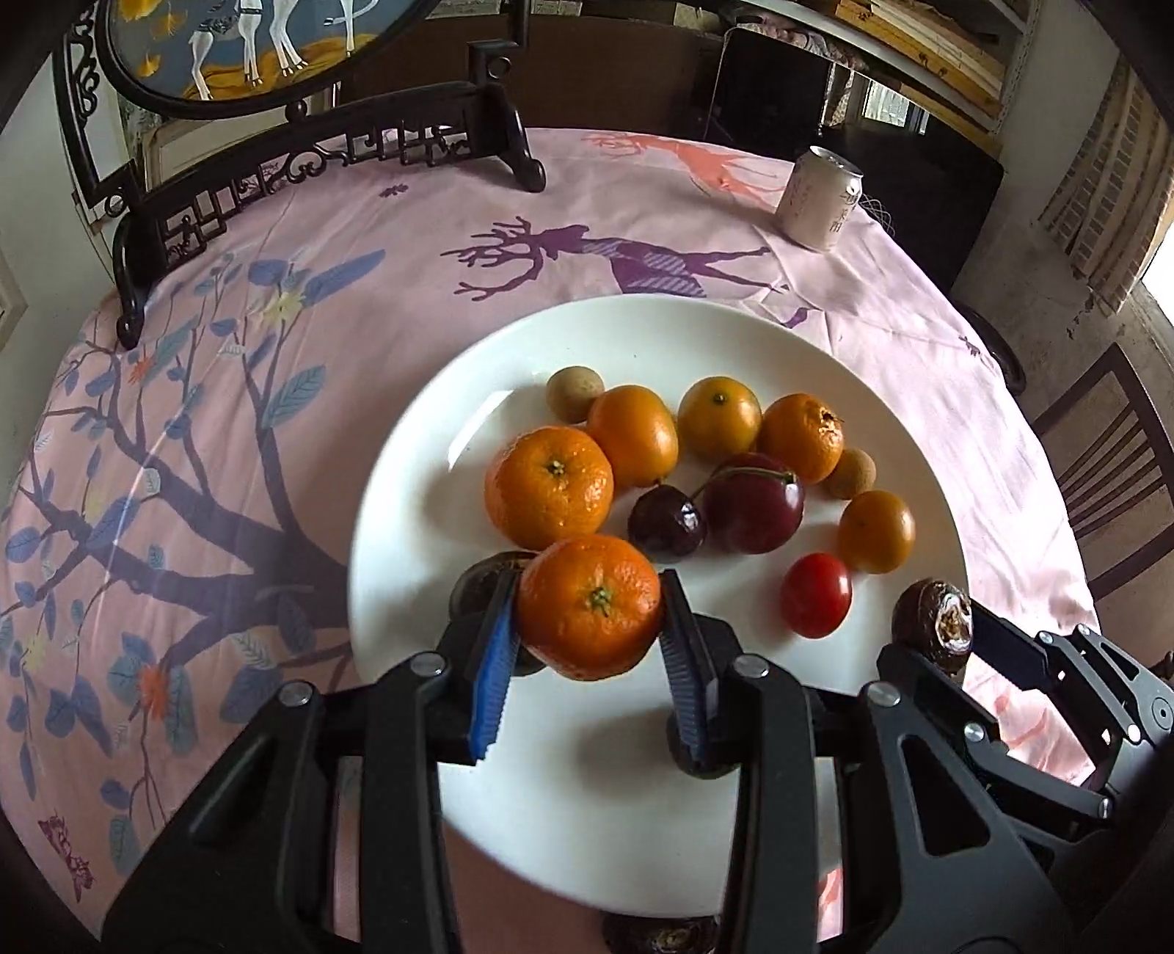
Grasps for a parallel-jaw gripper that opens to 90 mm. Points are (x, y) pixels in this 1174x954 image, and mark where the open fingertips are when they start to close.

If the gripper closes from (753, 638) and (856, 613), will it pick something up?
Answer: Yes

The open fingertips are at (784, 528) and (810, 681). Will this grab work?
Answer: No

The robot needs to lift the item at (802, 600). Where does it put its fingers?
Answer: [[734, 616], [861, 588]]

